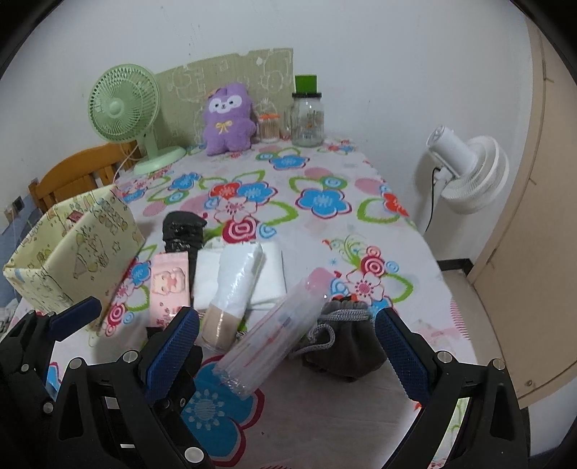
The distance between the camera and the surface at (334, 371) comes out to 129 millimeters.
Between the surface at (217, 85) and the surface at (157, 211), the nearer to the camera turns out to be the surface at (157, 211).
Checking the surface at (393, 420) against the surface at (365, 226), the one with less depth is the surface at (393, 420).
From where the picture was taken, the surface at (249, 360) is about 134 millimeters away.
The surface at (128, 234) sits 234 millimeters from the camera.
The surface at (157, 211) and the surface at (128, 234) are 109 millimeters apart.
